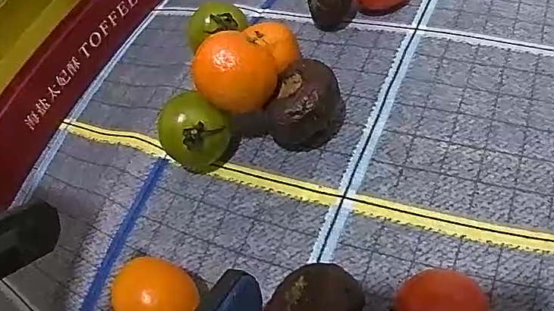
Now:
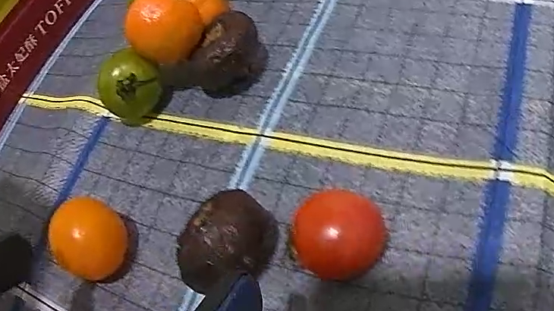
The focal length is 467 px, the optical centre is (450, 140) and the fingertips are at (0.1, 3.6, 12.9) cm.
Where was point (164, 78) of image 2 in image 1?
[233, 126]
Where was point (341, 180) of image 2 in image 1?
[434, 252]
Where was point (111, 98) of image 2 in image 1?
[176, 145]
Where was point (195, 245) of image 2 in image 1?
out of view
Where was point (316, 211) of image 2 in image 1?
[421, 292]
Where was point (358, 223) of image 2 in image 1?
[462, 304]
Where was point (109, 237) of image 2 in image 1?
[180, 301]
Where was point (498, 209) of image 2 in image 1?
out of view
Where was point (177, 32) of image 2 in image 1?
[253, 82]
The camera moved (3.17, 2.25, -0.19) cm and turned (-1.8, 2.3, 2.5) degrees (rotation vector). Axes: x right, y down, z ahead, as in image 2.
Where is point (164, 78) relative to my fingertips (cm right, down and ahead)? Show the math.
In image 1: (233, 126)
Lens distortion: too large to triangulate
Depth ≈ 19.8 cm
Right of the camera ≈ -14.1 cm
Down from the camera ≈ -3.1 cm
From the fingertips = (right, down, depth) - fingertips = (-14.1, -3.1, 19.8) - (0.1, 3.6, 12.9) = (-14.2, -6.7, 6.9) cm
Between the fingers? no
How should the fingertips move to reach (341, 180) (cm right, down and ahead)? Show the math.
In image 1: (434, 252)
Lens distortion: small
Without the rotation = (434, 252) rotated by (1.8, -2.3, -2.5) degrees = (420, 238)
Parallax in x = 420 - 341 = 79 px
Pixels from centre = 420 - 450 = -30 px
Depth = (focal length * move right - pixels from centre * move ahead) / parallax = (467 * 3.17 - (-30) * (-0.19)) / 79 = (1480.39 - 5.7) / 79 = 1474.69 / 79 = 18.7 cm
Right of the camera ≈ -4.5 cm
Down from the camera ≈ 1.6 cm
From the fingertips = (right, down, depth) - fingertips = (-4.5, 1.6, 18.7) - (0.1, 3.6, 12.9) = (-4.6, -2.0, 5.8) cm
Between the fingers? no
